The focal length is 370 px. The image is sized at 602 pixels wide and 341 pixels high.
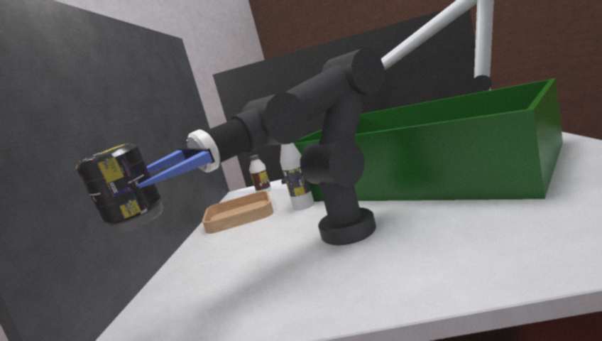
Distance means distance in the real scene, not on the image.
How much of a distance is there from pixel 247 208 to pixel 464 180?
0.63 m

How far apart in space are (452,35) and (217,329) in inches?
58.81

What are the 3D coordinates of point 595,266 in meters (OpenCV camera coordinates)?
(0.376, 0.122, 0.476)

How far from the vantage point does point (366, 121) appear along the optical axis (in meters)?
1.31

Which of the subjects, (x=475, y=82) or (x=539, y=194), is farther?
(x=475, y=82)

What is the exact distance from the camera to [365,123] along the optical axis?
1312 mm

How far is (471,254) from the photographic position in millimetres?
576

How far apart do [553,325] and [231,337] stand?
165.2 centimetres

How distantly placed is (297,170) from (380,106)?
0.81 m

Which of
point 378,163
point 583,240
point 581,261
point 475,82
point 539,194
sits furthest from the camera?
point 475,82

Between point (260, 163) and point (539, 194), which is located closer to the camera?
point (539, 194)

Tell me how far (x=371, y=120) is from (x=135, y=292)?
897mm

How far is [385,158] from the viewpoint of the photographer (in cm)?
87.0

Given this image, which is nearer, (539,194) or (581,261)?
(581,261)

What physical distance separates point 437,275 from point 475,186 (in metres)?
0.29

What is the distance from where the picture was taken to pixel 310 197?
1.01 meters

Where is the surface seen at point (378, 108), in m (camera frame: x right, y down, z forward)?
(0.344, -0.275, 1.653)

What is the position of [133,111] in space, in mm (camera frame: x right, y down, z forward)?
(-404, -142, 904)

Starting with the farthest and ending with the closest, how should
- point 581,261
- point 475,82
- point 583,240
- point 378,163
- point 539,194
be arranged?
point 475,82 → point 378,163 → point 539,194 → point 583,240 → point 581,261

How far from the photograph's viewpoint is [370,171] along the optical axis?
90.5 centimetres

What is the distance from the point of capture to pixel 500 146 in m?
0.71

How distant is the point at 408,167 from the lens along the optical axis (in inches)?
33.09

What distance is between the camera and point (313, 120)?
5.528 feet
